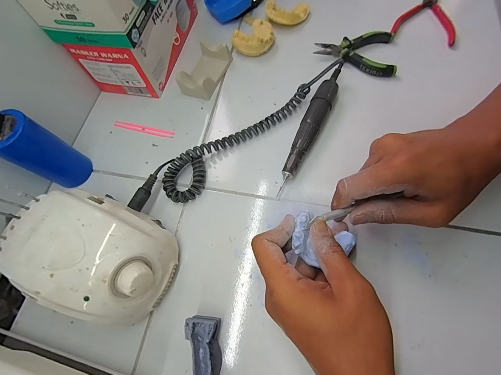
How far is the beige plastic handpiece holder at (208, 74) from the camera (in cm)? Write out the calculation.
Opposite edges: (224, 44), (193, 97)
True size across the view ≈ 9.2 cm
Size in the image = √((224 − 193)² + (97 − 44)²) = 61 px
Focal length ≈ 240 px
Depth = focal length × true size ÷ size in the image = 240 × 9.2 ÷ 61 = 36.2 cm
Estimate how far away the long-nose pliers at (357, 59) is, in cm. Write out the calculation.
Opposite edges: (315, 43), (389, 43)
True size across the view ≈ 11.1 cm
Size in the image = 389 − 315 = 74 px
Depth = focal length × true size ÷ size in the image = 240 × 11.1 ÷ 74 = 36.0 cm
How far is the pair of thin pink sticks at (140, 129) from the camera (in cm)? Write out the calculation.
Opposite edges: (114, 123), (174, 136)
True size across the view ≈ 8.8 cm
Size in the image = √((174 − 114)² + (136 − 123)²) = 61 px
Depth = focal length × true size ÷ size in the image = 240 × 8.8 ÷ 61 = 34.6 cm
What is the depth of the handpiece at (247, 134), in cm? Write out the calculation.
Opposite edges: (147, 177), (343, 60)
True size across the view ≈ 28.3 cm
Size in the image = √((343 − 147)² + (177 − 60)²) = 228 px
Depth = focal length × true size ÷ size in the image = 240 × 28.3 ÷ 228 = 29.8 cm
